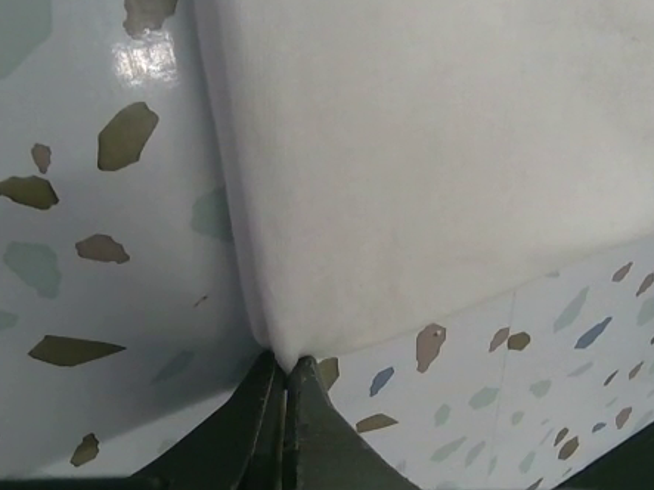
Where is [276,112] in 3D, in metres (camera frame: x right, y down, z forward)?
(-0.010, -0.025, 0.111)

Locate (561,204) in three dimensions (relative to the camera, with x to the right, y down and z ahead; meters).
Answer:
(0.066, -0.011, 0.163)

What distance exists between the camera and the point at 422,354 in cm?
18.2

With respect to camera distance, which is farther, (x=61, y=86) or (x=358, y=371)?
(x=358, y=371)

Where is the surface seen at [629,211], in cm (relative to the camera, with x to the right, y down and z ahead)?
(9.4, -1.0, 17.9)

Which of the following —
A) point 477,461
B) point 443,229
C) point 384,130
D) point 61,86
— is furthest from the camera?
point 477,461

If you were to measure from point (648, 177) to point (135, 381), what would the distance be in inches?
6.27

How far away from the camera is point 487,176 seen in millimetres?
146

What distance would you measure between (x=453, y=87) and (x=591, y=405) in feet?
0.69

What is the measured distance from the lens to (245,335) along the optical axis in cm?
14.0

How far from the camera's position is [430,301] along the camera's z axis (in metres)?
0.16

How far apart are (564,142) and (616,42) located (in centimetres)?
2.7

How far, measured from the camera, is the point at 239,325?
138mm

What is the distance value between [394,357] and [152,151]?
0.10m

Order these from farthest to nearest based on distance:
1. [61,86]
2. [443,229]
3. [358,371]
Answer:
[358,371], [443,229], [61,86]

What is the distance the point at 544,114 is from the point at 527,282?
0.06m

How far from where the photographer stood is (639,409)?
313mm

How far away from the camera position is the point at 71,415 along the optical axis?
12.6 cm

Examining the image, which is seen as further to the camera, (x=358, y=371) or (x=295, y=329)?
(x=358, y=371)

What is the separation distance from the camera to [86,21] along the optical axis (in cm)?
9.0

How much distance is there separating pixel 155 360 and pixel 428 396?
0.10 meters

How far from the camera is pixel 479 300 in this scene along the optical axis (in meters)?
0.17

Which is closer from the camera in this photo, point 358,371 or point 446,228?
point 446,228
